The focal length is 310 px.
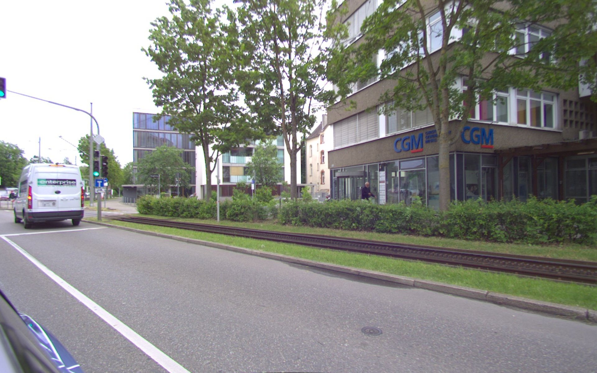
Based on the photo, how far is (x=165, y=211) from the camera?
19.6 m

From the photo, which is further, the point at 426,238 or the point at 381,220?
the point at 381,220

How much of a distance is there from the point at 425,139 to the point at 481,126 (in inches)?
92.9

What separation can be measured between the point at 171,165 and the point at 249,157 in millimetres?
11082

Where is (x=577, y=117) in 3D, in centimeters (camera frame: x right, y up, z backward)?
(1553, 361, -1701)

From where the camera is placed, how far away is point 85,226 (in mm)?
14924

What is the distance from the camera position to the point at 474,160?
17.1 metres

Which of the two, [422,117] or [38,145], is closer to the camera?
[422,117]

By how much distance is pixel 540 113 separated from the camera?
631 inches

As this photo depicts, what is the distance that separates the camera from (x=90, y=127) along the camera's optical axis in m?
32.4

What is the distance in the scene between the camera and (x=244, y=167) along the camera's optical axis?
147 ft

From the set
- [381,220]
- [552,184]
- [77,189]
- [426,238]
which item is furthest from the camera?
[552,184]

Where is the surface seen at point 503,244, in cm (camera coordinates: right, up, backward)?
(535, -147, -791)

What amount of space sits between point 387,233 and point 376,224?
74cm

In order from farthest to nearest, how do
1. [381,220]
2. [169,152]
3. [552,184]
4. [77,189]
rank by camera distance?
[169,152] > [552,184] > [77,189] > [381,220]

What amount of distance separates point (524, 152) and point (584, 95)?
769 centimetres

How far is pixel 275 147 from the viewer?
39.9 m

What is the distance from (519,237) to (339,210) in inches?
207

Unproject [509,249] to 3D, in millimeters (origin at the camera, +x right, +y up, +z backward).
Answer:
(5178, -1501, -7459)

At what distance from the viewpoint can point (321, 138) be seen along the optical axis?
55.4m

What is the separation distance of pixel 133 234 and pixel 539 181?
18.7m

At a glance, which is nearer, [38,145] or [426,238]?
[426,238]

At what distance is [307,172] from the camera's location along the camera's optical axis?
195 feet
